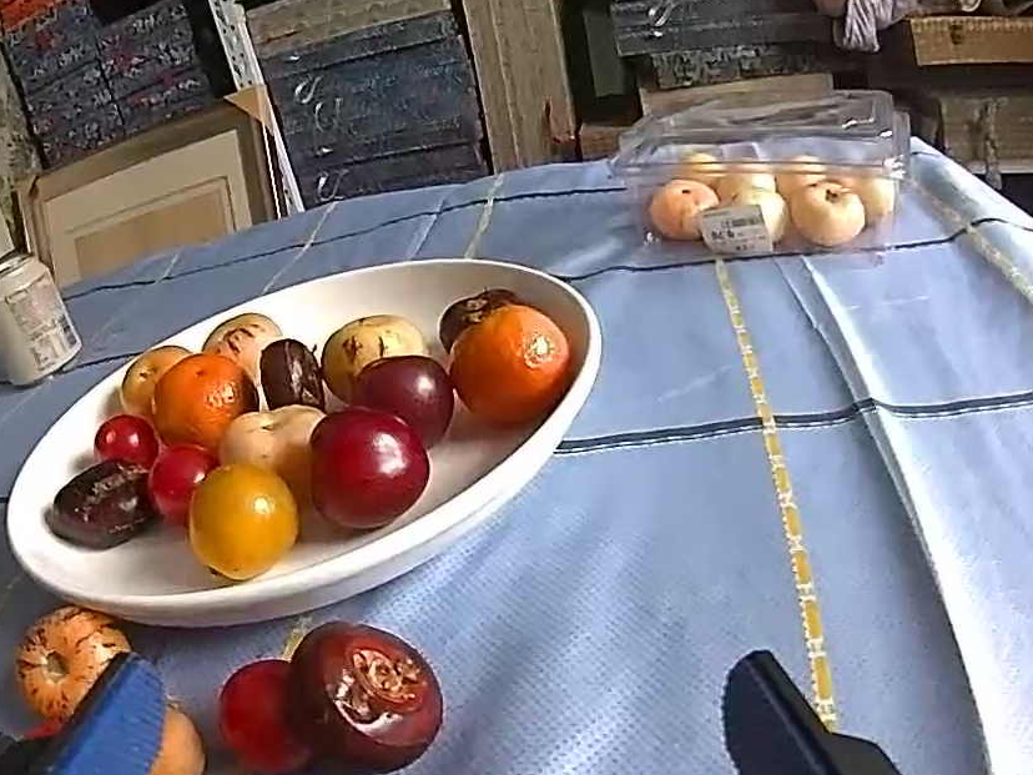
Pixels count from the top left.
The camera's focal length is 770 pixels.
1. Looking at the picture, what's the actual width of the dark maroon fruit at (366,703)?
About 4.0 centimetres.
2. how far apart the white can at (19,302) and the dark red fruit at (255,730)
I'd say 43.9 centimetres.
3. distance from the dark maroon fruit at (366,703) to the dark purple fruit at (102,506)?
Roughly 16.1 centimetres.
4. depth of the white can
Around 49.0 centimetres.
